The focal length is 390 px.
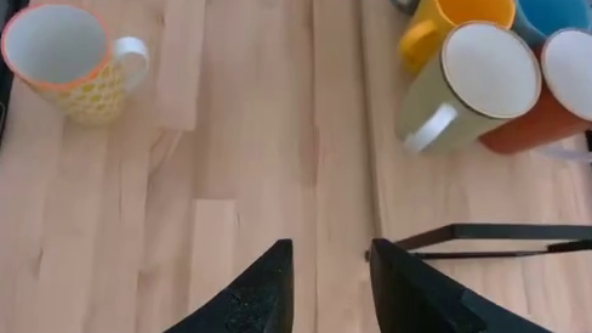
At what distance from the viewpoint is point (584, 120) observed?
35.2cm

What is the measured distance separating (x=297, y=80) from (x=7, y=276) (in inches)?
14.68

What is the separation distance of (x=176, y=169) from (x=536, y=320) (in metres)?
0.460

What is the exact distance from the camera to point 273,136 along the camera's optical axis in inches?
18.52

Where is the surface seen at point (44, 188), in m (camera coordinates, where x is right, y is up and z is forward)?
(-0.259, -0.023, 0.404)

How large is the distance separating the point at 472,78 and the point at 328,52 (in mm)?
216

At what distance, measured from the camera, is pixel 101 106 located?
0.394m

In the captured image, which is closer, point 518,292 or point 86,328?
point 86,328

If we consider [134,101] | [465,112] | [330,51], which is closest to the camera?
[465,112]

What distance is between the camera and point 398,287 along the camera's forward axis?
0.082 m

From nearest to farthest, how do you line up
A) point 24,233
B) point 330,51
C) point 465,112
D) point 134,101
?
1. point 465,112
2. point 24,233
3. point 134,101
4. point 330,51

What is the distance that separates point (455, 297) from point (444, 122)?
29.6 cm

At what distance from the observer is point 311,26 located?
0.526 metres

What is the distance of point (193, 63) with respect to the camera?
0.479 meters

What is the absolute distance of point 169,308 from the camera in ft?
1.290

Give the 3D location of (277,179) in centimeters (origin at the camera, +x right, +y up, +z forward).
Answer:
(-2.2, -1.5, 45.6)

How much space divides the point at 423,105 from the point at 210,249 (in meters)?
0.261

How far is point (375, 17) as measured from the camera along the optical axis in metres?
0.500

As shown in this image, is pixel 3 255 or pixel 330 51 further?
pixel 330 51

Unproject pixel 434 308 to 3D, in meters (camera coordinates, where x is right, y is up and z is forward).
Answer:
(0.024, -0.024, 0.066)

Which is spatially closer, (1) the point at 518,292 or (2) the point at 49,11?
(2) the point at 49,11

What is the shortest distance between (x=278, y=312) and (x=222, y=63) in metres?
0.448

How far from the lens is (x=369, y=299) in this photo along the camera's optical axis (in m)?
0.434
